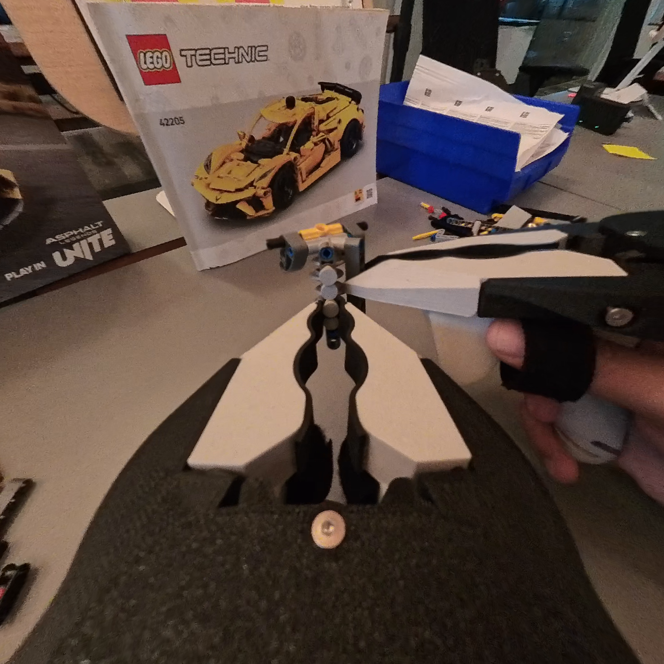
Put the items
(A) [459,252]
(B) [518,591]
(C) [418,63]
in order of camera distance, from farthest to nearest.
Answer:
(C) [418,63], (A) [459,252], (B) [518,591]

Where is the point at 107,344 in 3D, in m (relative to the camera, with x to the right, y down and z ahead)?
(-0.191, 0.011, 0.244)

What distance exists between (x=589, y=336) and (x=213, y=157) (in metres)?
0.292

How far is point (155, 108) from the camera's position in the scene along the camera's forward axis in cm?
21.4

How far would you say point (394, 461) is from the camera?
6.6cm

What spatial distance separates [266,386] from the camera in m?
0.085

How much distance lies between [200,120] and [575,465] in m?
0.340

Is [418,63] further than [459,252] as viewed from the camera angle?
Yes

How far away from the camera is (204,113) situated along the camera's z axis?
232 mm

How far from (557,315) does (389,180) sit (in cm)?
46.0

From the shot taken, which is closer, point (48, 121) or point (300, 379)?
point (300, 379)

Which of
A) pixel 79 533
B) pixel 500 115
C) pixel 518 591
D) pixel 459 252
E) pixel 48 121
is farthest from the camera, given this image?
pixel 500 115

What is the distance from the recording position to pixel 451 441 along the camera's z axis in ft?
0.226

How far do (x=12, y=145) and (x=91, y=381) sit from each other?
7.68 inches

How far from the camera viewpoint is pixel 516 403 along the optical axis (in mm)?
214

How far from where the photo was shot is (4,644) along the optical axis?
131 mm

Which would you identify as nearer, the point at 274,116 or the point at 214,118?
the point at 214,118

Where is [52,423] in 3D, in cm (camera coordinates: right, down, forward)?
(-19.2, 6.3, 19.8)

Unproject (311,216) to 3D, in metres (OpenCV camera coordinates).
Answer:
(-0.026, -0.145, 0.359)

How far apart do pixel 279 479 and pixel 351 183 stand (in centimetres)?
38.7

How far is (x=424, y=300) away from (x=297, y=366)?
2.33 inches

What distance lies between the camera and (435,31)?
0.977m

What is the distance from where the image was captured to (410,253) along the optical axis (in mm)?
139
